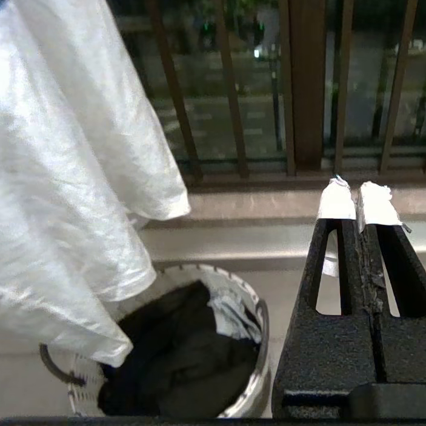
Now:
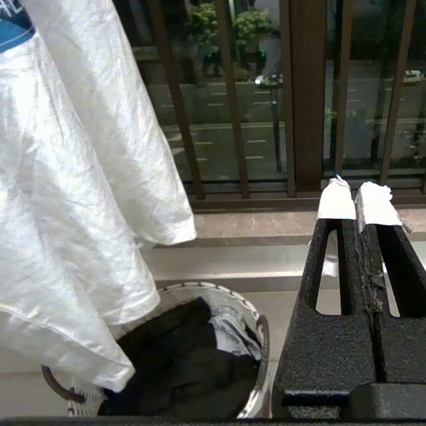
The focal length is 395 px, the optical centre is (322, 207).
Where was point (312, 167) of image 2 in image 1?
[312, 145]
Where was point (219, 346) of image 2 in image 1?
[218, 329]
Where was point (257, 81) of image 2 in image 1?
[256, 53]
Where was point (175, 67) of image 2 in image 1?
[168, 37]
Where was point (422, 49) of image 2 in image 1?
[425, 19]
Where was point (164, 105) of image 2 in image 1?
[160, 78]
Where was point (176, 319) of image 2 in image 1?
[175, 302]
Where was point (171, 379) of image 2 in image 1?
[170, 363]
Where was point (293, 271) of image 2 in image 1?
[294, 251]
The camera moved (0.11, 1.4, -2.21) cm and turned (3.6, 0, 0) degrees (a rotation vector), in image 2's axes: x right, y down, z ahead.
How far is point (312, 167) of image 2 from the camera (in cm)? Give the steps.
In image 1: (312, 145)
Lens distortion: small
Corrected for the turn = (312, 145) rotated by (-3.6, 0, 0) degrees = (312, 170)
Parallax in y = 170 - 167 = 3 px, too small to triangulate
Depth ≈ 106.3 cm
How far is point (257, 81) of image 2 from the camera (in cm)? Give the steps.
In image 1: (256, 53)
Lens distortion: small
Corrected for the turn = (256, 53) rotated by (-3.6, 0, 0) degrees = (257, 81)
Parallax in x = 257 - 257 = 0 px, too small to triangulate
Depth ≈ 91.4 cm
